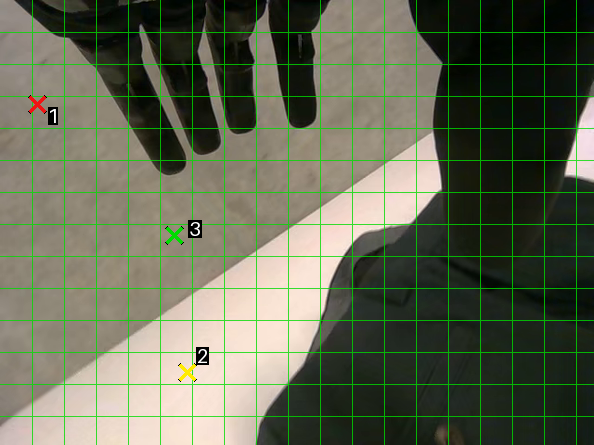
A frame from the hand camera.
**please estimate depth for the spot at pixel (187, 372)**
537 mm

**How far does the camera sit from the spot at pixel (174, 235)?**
727 mm

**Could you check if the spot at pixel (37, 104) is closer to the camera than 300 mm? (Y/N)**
N

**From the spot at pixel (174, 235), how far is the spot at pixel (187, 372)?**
286 mm

